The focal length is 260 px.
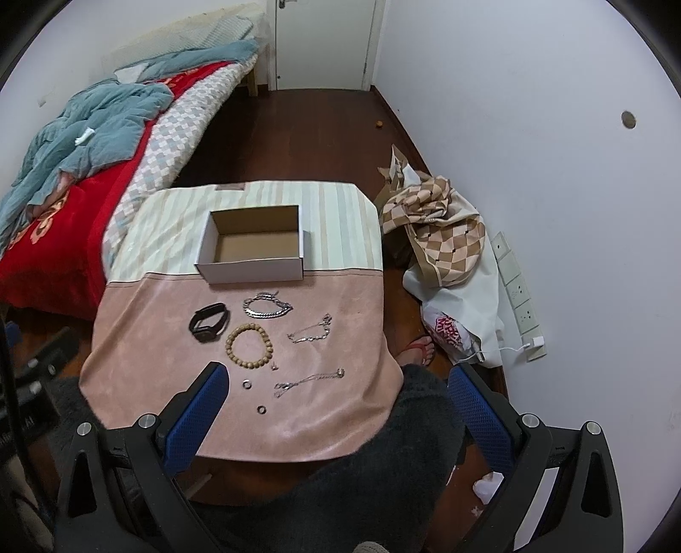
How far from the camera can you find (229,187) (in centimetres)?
55.2

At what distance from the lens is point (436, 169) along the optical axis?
1174 millimetres

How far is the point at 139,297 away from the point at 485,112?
3.880 ft

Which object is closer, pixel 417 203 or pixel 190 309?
pixel 190 309

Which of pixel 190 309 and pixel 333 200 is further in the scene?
pixel 333 200

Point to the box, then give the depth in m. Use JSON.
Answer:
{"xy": [253, 251], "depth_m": 0.478}

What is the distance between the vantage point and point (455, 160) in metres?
0.981

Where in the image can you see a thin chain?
(311,332)

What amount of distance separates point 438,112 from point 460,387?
137.9cm

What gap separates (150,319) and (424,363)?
771 millimetres

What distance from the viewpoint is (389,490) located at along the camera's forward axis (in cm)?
24.9

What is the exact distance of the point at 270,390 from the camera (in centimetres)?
36.9

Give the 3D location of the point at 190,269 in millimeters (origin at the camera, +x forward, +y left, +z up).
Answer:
(448, 285, 37)

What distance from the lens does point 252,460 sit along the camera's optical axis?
0.313m

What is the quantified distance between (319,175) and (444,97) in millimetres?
766

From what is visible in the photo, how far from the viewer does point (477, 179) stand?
2.810 feet

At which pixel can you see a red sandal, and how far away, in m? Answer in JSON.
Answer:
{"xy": [420, 346], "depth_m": 0.812}

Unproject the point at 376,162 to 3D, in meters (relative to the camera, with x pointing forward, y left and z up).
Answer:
(1.360, -0.217, 0.718)

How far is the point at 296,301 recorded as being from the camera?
0.441 m

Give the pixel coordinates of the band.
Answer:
(209, 322)

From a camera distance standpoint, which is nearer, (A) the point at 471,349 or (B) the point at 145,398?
(B) the point at 145,398
